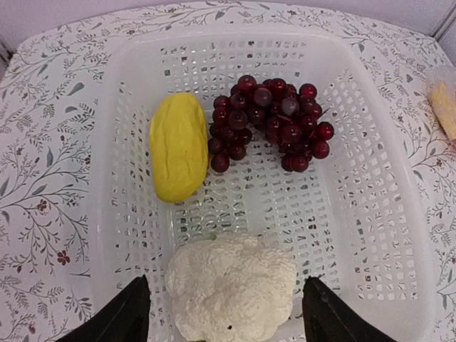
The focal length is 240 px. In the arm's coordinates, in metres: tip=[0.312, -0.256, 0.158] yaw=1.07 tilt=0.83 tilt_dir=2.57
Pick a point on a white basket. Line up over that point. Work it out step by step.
White basket: at (347, 219)
Spot straight below the gripper: (219, 277)
Gap right in the picture ≈ 0.146 m
Gap up in the picture ≈ 0.050 m
Picture right, in the arm's axes = (cos(yaw), sin(yaw)) = (cos(1.07), sin(1.07)) = (0.480, 0.877)
Picture up, in the arm's axes = (-sin(yaw), cos(yaw)) = (-0.877, 0.480)
Move = gap right × picture right + gap up × picture up = 0.146 × (0.480, 0.877) + 0.050 × (-0.877, 0.480) = (0.026, 0.152) m
New position = tip + move = (0.312, -0.256) + (0.026, 0.152) = (0.338, -0.104) m
Length of the move = √(0.026² + 0.152²) = 0.154 m
Lined up to begin with (within 0.02 m)? 0.154 ≥ 0.02, so no
